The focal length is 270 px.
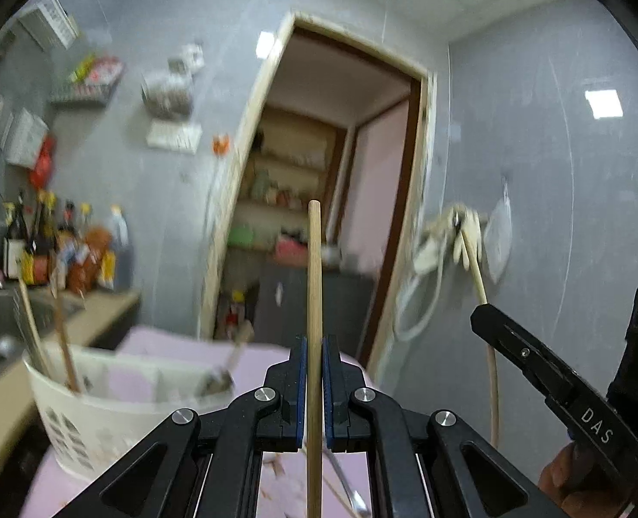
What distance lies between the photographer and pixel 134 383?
175 mm

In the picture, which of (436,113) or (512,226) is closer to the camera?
(512,226)

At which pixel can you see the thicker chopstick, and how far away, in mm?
(314, 285), 139 mm

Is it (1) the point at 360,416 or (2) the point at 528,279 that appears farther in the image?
(2) the point at 528,279

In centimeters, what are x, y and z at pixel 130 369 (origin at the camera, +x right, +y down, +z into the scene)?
(-16.9, 9.7, 17.8)

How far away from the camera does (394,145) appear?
1519 millimetres

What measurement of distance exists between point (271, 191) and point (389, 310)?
147.0 cm

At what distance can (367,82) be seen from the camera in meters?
1.688

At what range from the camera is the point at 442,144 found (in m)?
1.031

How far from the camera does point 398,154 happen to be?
4.816 ft

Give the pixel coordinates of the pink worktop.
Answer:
(146, 337)

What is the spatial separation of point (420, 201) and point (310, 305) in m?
1.026

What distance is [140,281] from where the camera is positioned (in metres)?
0.689

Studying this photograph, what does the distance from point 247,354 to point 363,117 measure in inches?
82.41

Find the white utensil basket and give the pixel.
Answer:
[94, 411]

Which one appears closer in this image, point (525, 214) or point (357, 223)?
point (525, 214)

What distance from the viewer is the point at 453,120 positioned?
39.81 inches

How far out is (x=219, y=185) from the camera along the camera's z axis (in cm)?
76.0

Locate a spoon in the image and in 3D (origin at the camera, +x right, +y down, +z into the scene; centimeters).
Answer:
(344, 484), at (3.1, 24.9, 21.4)

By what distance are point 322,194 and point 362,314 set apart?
3.852ft

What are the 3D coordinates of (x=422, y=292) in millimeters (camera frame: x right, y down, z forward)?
(434, 136, 1049)
